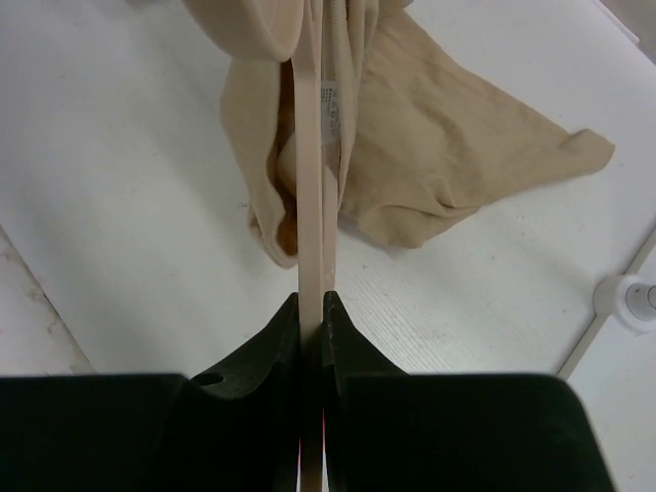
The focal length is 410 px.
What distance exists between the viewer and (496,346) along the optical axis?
14.85 inches

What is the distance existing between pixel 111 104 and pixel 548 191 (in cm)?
45.4

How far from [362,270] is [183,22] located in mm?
322

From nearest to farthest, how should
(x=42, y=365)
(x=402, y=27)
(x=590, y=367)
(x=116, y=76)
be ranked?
(x=42, y=365) → (x=590, y=367) → (x=116, y=76) → (x=402, y=27)

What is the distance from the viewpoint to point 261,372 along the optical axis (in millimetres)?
78

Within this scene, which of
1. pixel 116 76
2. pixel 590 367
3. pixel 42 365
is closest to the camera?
pixel 42 365

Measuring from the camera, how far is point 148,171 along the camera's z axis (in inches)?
14.93

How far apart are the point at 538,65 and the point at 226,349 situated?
0.466 metres

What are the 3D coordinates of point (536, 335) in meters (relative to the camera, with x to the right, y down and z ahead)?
(0.197, 0.083, 0.384)

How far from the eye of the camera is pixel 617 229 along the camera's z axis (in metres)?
0.425

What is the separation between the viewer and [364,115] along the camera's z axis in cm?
40.6

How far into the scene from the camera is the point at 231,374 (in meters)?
0.076

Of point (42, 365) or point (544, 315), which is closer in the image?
point (42, 365)

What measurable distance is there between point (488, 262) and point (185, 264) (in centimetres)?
28.8

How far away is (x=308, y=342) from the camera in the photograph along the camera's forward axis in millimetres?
104

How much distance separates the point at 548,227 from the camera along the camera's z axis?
416 mm

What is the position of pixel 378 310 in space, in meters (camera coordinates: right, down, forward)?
(0.045, 0.056, 0.372)

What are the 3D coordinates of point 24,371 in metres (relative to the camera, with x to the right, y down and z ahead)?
(-0.247, 0.099, 0.323)

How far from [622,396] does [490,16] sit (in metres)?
0.437

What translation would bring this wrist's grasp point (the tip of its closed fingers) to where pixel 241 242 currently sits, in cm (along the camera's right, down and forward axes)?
(-7.6, -2.5, 22.4)

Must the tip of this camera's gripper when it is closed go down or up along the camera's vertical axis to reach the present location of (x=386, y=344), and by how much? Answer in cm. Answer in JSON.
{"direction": "down", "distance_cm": 6.7}

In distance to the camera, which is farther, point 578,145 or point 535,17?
point 535,17

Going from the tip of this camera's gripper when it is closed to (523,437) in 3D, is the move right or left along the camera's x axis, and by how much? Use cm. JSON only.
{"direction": "right", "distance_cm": 2.0}

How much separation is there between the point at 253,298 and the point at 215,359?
0.060 meters

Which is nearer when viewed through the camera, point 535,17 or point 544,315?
point 544,315

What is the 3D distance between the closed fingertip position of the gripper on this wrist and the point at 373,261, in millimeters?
239

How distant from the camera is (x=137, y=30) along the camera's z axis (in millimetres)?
416
